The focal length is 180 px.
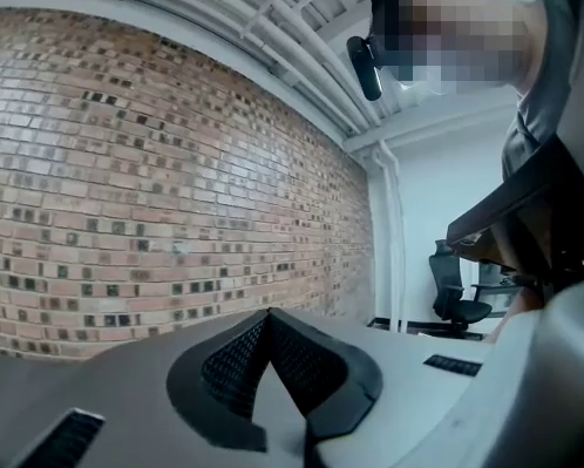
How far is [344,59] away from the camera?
124.9 centimetres

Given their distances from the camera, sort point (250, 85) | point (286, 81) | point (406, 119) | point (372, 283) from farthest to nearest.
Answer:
point (372, 283)
point (406, 119)
point (286, 81)
point (250, 85)

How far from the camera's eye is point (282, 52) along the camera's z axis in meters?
1.00

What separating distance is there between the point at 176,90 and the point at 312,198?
120.0 centimetres

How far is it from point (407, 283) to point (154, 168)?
111.31 inches

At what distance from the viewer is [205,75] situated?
0.75 metres

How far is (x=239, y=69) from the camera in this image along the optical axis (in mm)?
931

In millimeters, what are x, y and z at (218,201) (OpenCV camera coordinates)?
(-366, -162, 827)

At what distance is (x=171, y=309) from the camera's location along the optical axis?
0.64 meters

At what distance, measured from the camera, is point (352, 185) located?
2143 millimetres

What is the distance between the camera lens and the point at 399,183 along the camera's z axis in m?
2.21

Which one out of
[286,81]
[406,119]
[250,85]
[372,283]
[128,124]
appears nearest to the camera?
[128,124]

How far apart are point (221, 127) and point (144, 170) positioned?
1.616 ft

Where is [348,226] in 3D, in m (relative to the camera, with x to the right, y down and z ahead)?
(0.629, -0.072, 1.934)

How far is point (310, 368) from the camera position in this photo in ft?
0.25

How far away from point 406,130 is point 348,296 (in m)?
1.95

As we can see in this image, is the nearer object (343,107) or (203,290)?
(203,290)

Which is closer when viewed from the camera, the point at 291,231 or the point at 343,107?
the point at 291,231

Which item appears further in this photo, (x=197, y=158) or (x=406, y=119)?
(x=406, y=119)

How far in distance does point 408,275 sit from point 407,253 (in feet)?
0.92

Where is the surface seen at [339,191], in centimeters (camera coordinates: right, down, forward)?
(51.1, -44.3, 183.7)

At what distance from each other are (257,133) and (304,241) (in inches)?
32.67

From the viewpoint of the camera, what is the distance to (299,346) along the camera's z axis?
0.08 m
